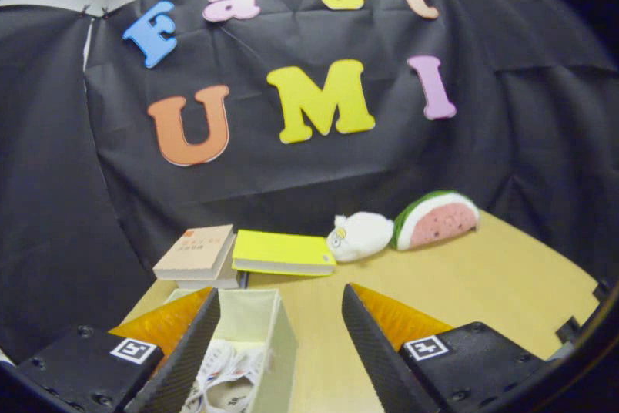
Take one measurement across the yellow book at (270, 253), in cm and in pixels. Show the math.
Actual span ~ 26.2 cm
Opposite edges: (233, 250), (333, 258)
Apparent span = sqrt((333 - 233)**2 + (258 - 250)**2) = 100 px
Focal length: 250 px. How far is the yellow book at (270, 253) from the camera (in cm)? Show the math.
Depth = focal length * actual span / apparent span = 250 * 26.2 / 100 = 65.5 cm
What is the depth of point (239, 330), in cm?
38.6
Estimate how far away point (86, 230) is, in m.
0.746
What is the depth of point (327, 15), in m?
0.730
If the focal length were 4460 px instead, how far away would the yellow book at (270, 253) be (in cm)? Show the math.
Depth = focal length * actual span / apparent span = 4460 * 26.2 / 100 = 1168.5 cm
